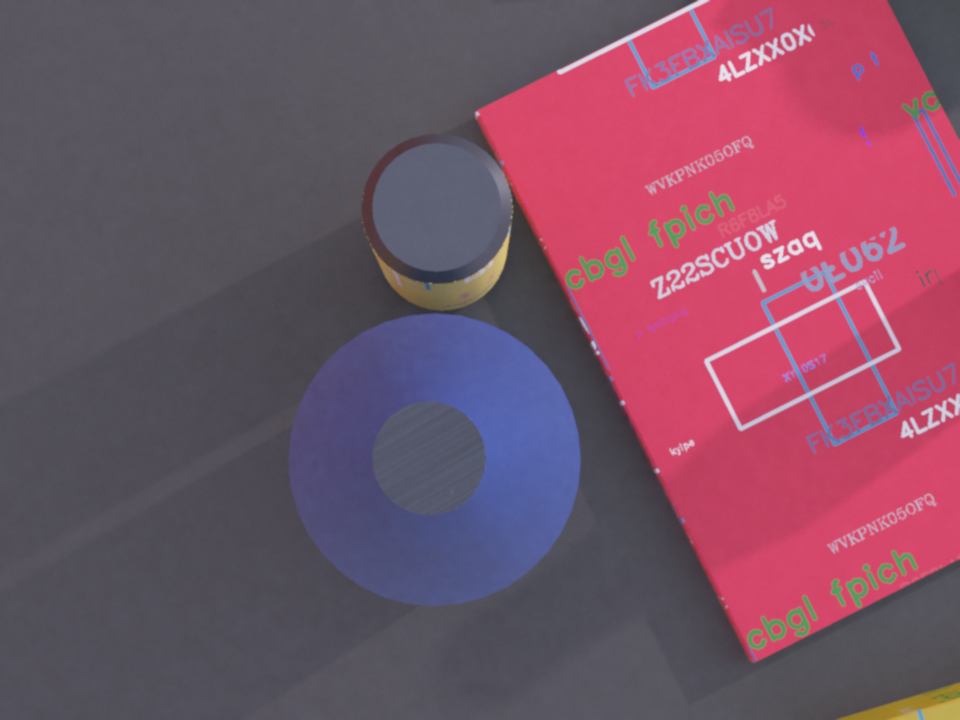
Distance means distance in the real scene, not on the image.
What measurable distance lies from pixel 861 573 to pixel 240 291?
278 mm

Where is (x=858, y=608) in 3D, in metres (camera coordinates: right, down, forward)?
(0.153, 0.100, 0.856)

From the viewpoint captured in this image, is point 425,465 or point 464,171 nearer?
point 425,465

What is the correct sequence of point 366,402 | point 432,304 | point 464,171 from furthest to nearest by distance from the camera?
1. point 432,304
2. point 464,171
3. point 366,402

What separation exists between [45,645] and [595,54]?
33.0 centimetres

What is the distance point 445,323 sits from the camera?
2.086 ft

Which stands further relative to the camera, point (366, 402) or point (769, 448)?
point (769, 448)

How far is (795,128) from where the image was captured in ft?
2.842

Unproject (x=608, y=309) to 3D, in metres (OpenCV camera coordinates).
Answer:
(0.052, -0.020, 0.862)

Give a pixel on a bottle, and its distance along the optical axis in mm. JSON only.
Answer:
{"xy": [434, 459], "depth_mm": 561}

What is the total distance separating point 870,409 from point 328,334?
0.731 feet

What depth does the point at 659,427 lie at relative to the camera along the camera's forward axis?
2.821 feet

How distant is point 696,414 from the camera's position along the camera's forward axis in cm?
86.0

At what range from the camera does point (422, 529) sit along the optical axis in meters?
0.594

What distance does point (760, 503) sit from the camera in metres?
0.858

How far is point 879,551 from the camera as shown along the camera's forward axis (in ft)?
2.813

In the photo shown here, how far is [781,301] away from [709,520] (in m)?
0.093

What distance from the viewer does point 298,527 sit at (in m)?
0.871
